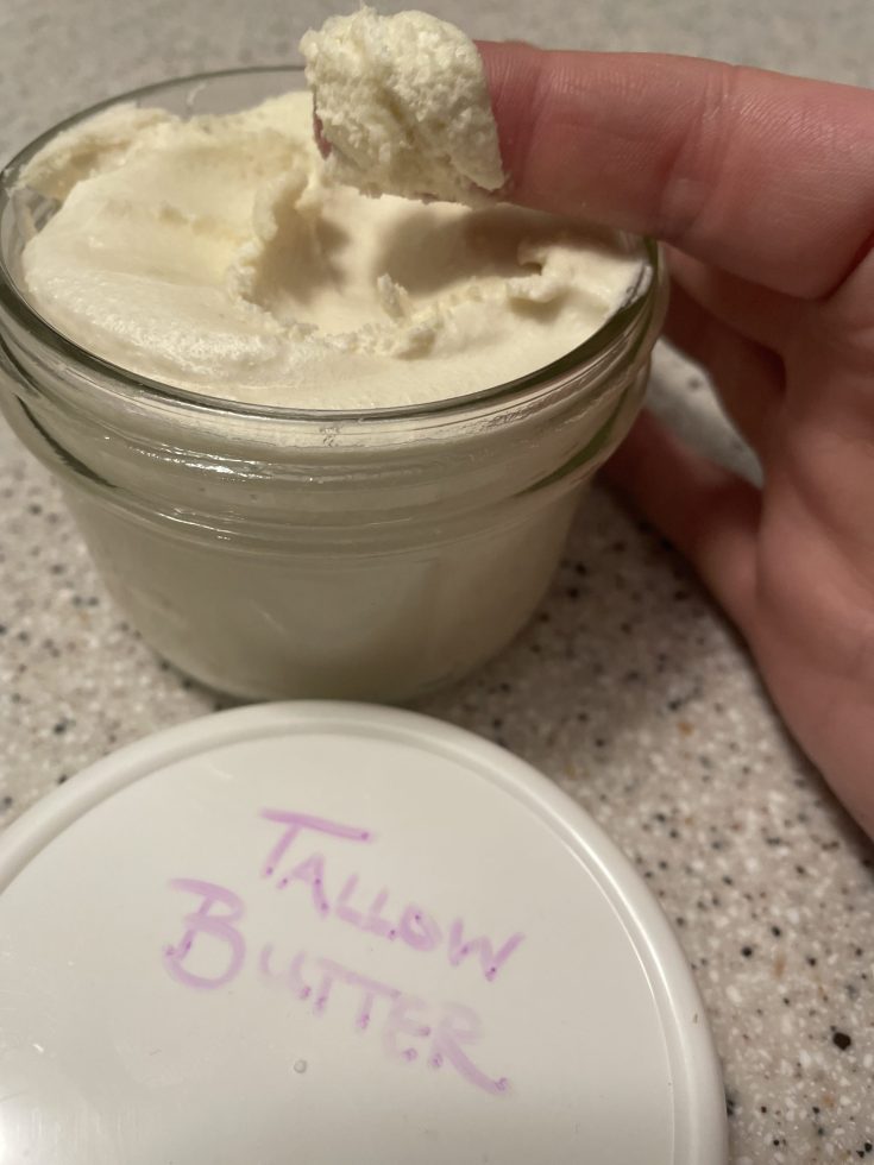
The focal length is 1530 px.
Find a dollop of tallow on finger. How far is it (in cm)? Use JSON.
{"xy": [403, 107], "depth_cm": 15.2}
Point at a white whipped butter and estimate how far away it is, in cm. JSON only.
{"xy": [296, 269], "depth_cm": 16.7}
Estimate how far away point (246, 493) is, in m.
0.15
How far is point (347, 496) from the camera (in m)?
0.15
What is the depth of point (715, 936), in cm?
17.2
